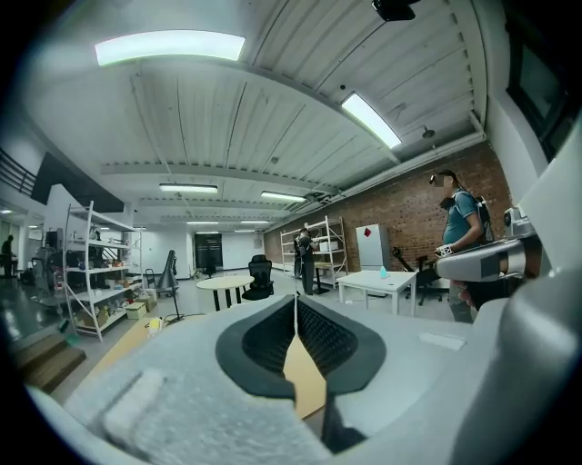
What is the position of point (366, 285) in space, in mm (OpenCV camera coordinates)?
(761, 575, 1270)

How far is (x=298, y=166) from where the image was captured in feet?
8.685

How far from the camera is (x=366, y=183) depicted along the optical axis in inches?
109.07

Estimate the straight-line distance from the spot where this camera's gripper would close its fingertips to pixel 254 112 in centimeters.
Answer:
195.9

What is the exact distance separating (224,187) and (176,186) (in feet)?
3.993

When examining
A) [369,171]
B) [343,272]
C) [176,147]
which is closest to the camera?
[176,147]

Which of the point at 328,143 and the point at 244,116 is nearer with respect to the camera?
the point at 244,116

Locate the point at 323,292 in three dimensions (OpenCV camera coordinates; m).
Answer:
(0.714, 1.503, 3.085)

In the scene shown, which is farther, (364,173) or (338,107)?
(364,173)

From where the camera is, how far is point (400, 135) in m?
1.629

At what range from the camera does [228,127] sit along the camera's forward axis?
1470 millimetres

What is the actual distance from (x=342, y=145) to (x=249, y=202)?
10.732 feet

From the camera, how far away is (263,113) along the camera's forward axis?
135.5cm

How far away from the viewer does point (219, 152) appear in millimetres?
1911

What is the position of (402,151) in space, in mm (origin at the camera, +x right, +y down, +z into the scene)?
(2104, -1536, 2021)

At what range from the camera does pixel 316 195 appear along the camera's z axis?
12.819 feet

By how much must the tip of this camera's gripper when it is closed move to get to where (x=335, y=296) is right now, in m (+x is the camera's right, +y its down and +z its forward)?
(0.903, 1.399, 2.658)

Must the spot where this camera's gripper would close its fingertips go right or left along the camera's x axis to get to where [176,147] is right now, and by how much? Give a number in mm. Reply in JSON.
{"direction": "left", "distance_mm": 1795}

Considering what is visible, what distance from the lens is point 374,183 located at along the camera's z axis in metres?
2.731

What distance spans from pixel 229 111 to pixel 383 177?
116.11 inches

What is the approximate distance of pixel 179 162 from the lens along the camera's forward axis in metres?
1.871

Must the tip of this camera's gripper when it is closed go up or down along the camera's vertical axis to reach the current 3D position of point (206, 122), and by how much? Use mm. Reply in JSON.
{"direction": "up", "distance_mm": 1421}

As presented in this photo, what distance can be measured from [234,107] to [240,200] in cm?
308.0

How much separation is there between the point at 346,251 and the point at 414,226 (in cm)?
184.0

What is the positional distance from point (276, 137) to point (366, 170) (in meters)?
2.225

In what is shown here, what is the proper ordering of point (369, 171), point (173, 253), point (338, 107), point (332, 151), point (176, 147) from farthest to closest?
point (369, 171) → point (332, 151) → point (176, 147) → point (338, 107) → point (173, 253)

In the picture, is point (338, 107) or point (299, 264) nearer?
point (338, 107)
